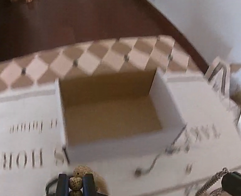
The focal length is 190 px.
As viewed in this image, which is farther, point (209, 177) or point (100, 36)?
point (100, 36)

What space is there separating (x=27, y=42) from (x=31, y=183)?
120.5 cm

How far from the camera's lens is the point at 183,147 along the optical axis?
32.8 centimetres

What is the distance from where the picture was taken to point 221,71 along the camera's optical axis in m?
0.73

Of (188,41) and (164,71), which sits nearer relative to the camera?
(164,71)

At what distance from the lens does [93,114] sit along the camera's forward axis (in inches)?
13.45

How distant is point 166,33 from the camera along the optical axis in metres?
1.43

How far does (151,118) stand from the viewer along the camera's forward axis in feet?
1.17

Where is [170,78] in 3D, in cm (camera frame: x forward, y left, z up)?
(43.2, -11.7, 4.6)

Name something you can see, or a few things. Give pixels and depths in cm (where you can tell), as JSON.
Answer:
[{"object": "tan beaded bracelet", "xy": [76, 183]}, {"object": "open white cardboard box", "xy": [113, 111], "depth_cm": 35.3}, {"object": "silver chain", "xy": [209, 189]}]

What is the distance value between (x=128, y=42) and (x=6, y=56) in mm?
979

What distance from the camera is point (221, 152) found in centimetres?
33.3

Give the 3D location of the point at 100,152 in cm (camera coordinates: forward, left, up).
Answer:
(26.3, 2.8, -7.7)

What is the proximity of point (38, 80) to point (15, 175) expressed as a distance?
0.685ft

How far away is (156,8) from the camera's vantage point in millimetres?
1538

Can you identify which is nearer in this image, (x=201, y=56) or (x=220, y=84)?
(x=220, y=84)

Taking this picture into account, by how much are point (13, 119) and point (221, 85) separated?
83.8 centimetres

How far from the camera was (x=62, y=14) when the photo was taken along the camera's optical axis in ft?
4.86
